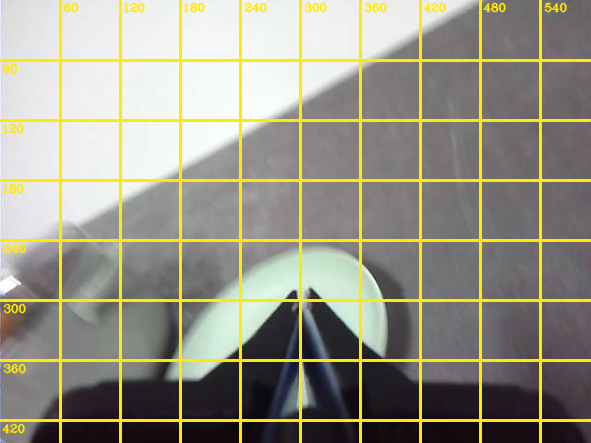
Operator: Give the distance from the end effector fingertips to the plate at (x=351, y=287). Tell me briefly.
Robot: Measured at the fingertips, my distance to the plate at (x=351, y=287) is 8.6 in.
